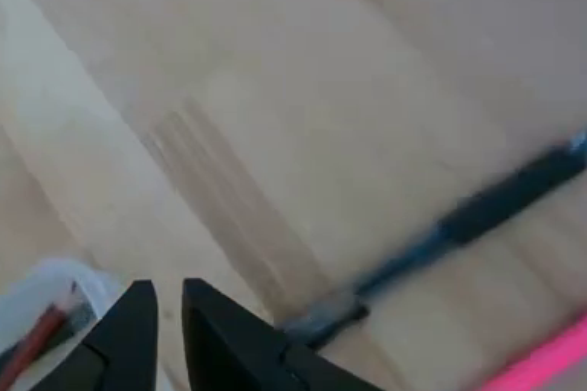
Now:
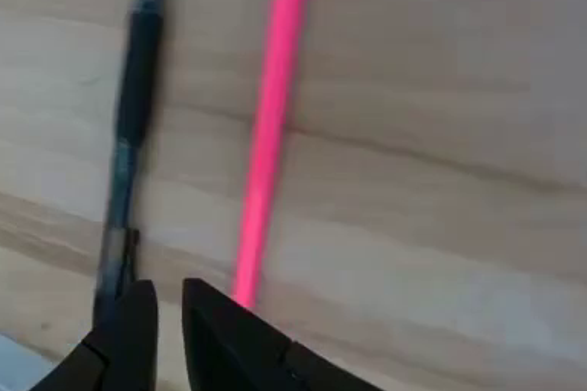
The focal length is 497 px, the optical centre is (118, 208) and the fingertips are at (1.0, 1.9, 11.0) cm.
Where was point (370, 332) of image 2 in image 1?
out of view
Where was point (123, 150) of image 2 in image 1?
[433, 242]
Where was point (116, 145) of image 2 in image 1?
[432, 232]
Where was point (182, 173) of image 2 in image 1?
[446, 296]
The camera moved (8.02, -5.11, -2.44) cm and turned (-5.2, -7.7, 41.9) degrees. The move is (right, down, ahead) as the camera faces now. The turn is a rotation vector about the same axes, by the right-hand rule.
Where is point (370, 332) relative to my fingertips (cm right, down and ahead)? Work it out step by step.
Match in image 1: out of view, so can't triangulate
Depth ≈ 14.1 cm
Right of the camera = (x - centre x) * depth / focal length = (370 - 118) * 14.1 / 497 = 7.1 cm
Down from the camera = (y - centre y) * depth / focal length = (332 - 208) * 14.1 / 497 = 3.5 cm
From the fingertips = (right, down, depth) - fingertips = (7.1, 3.5, 14.1) - (1.0, 1.9, 11.0) = (6.1, 1.6, 3.1) cm
Between the fingers? no
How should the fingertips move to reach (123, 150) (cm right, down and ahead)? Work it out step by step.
Match in image 1: (433, 242)
Lens distortion: small
With the camera's turn undone = (433, 242) rotated by (5.2, 7.7, -41.9) degrees = (454, -68)
Disparity in x = 454 - 123 = 331 px
Pixels from centre = 454 - 118 = 336 px
Depth = (focal length * move right - pixels from centre * move ahead) / disparity = (497 * 8.02 - 336 * (-2.44)) / 331 = (3985.94 - (-819.84)) / 331 = 4805.78 / 331 = 14.5 cm
Right of the camera = (x - centre x) * depth / focal length = (123 - 118) * 14.5 / 497 = 0.1 cm
Down from the camera = (y - centre y) * depth / focal length = (150 - 208) * 14.5 / 497 = -1.7 cm
From the fingertips = (right, down, depth) - fingertips = (0.1, -1.7, 14.5) - (1.0, 1.9, 11.0) = (-0.9, -3.6, 3.5) cm
Between the fingers? no
